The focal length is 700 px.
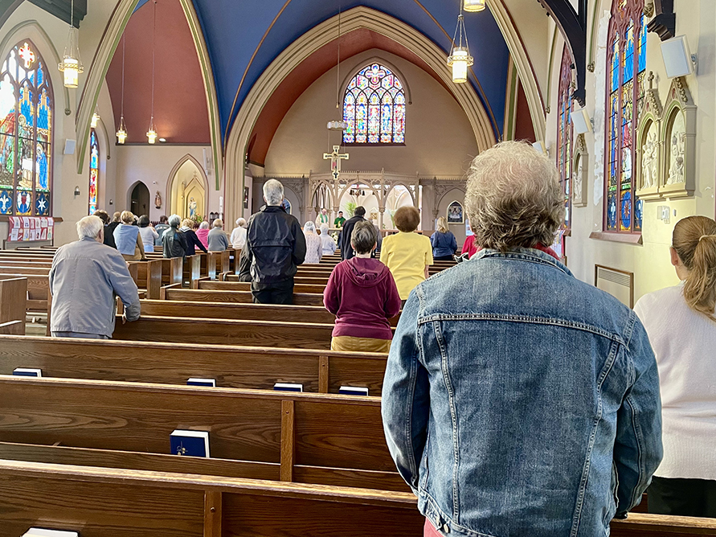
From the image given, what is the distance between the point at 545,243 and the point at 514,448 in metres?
0.41

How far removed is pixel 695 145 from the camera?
4.98 metres

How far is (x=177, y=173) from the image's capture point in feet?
73.9

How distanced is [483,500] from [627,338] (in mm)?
411

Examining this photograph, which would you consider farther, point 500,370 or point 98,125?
point 98,125

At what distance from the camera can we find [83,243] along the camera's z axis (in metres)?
4.38

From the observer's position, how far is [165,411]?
2.76m

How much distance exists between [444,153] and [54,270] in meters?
18.4

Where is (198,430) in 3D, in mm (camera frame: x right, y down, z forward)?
(-628, 636, 2727)

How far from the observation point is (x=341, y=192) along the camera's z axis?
21.6 metres

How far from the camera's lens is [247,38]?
17700mm

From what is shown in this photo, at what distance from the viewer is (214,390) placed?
2.67m

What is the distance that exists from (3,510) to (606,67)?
7755mm

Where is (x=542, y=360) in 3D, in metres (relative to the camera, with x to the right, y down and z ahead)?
(0.34, 0.17, 1.30)

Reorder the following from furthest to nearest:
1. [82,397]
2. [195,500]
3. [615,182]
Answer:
[615,182], [82,397], [195,500]

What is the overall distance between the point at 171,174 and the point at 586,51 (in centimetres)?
1465

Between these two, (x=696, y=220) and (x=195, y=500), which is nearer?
(x=195, y=500)

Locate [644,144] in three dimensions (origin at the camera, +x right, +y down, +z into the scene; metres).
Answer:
(2.56, -1.11, 6.27)

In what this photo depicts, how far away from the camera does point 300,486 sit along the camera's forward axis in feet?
6.03

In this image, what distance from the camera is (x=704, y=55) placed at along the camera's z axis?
486 cm

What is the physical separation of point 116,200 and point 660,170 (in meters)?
18.3

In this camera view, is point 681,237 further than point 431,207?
No

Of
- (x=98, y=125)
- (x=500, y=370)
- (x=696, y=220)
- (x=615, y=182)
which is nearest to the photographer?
(x=500, y=370)
